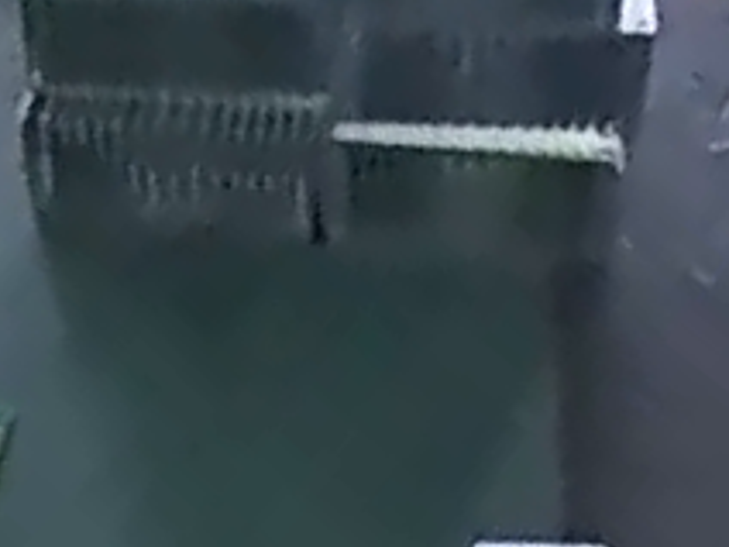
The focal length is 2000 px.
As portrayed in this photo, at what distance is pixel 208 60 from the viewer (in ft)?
2.67

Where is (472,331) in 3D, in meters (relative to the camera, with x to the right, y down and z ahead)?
(0.044, 0.024, 0.803)

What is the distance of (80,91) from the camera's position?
0.82m

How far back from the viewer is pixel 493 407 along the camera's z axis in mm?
772

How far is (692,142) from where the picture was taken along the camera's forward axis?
0.90 m

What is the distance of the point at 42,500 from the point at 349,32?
8.58 inches

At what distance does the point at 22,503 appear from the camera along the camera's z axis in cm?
75.3

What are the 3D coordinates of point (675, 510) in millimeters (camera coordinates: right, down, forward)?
(119, 91, 757)

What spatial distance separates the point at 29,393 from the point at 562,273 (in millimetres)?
224

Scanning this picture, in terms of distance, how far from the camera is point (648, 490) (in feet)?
2.50

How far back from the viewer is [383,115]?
819mm

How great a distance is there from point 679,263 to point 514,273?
0.08 meters

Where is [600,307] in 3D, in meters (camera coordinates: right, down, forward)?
(0.098, 0.014, 0.827)

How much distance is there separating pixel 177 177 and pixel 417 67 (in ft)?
0.38

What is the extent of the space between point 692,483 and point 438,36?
0.663 ft

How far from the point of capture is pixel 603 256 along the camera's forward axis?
845mm

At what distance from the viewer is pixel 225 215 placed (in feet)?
2.79
